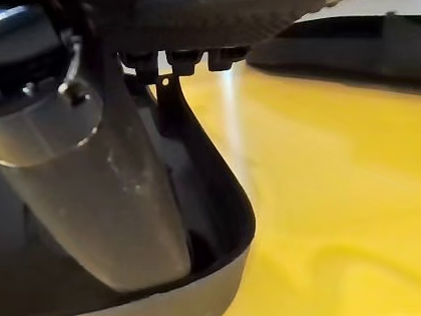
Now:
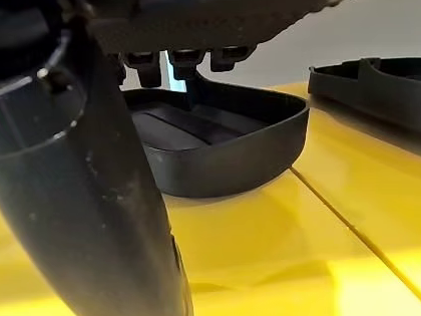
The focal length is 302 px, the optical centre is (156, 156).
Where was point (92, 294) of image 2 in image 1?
moved
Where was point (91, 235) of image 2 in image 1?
moved
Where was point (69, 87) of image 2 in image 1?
on the gripper
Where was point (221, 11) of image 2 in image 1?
on the gripper
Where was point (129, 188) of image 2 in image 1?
on the gripper
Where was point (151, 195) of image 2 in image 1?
on the gripper
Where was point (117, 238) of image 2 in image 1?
on the gripper
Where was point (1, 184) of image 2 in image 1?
on the gripper
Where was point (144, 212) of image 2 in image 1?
on the gripper
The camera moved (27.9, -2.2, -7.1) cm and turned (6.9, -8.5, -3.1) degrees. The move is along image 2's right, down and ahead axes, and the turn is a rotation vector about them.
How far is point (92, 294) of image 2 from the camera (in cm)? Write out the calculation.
Same point in image 1: it moved, so can't triangulate
Estimated depth ≈ 7.8 cm
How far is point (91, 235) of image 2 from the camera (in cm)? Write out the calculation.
Same point in image 1: it moved, so can't triangulate
Estimated depth ≈ 6.6 cm
